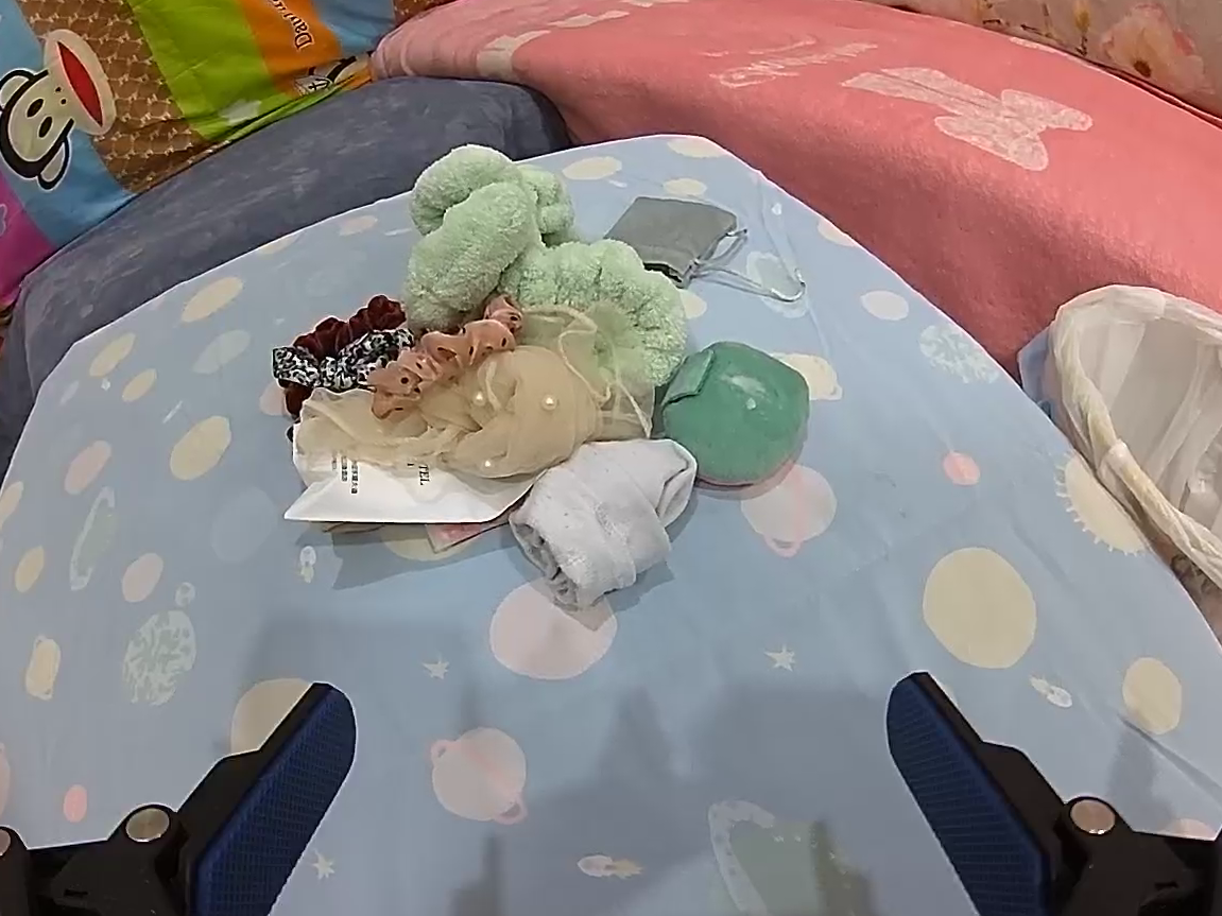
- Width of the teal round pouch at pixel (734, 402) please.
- 6.2 cm
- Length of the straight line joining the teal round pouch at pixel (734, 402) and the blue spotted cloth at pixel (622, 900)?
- 19.5 cm
